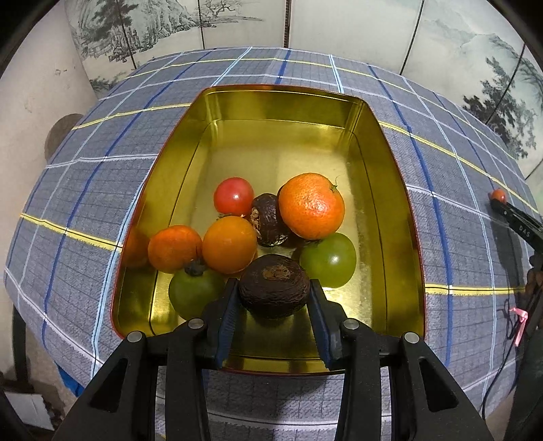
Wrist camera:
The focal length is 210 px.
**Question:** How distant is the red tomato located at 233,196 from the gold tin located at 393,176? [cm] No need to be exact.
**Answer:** 12 centimeters.

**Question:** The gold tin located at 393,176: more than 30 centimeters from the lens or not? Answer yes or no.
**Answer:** No.

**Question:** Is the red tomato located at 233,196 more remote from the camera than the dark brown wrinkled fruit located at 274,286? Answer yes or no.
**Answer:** Yes.

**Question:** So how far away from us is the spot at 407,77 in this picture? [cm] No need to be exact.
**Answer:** 56 centimeters.

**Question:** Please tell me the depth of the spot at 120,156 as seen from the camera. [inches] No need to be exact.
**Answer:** 8 inches.

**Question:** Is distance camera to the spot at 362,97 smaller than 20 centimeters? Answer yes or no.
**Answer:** No.

